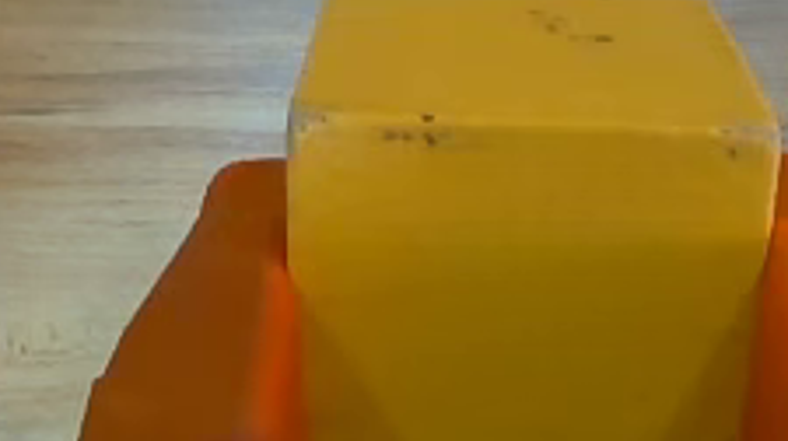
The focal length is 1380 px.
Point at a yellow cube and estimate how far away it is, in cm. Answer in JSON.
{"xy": [530, 166], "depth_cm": 11.4}
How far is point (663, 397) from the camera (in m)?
0.12
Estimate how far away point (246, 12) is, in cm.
24.8
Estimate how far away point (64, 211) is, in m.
0.26
